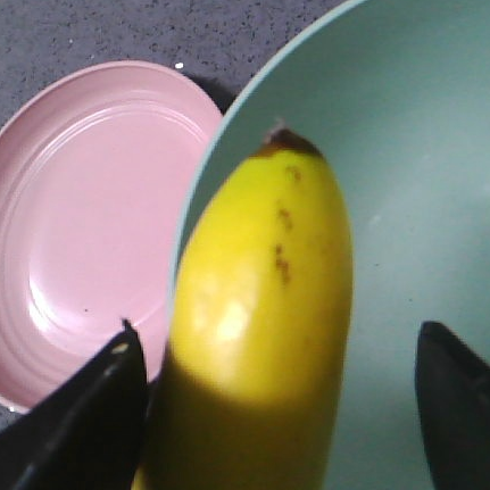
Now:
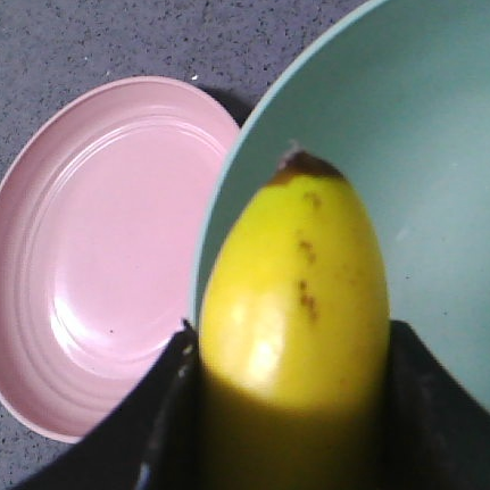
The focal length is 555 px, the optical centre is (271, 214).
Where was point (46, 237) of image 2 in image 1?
[23, 215]
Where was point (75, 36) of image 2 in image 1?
[61, 19]
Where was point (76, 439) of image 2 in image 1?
hidden
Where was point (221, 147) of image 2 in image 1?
[203, 134]
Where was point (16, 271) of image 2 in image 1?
out of view
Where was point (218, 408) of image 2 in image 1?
on the gripper
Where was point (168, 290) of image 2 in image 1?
[145, 271]
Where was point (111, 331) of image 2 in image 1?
[86, 310]
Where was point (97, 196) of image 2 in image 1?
[76, 177]
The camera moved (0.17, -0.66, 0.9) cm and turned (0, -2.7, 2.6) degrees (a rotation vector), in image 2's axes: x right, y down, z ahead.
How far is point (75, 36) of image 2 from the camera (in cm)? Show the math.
In image 1: (61, 19)
Lens distortion: small
Without the rotation = (61, 19) rotated by (0, 2.7, -2.6) degrees = (82, 31)
Parallax in x = 82 - 75 = 7 px, too small to triangulate
Depth by eye: about 41.5 cm
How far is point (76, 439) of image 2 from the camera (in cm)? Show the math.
In image 1: hidden, so can't triangulate
Depth by eye: about 26.6 cm
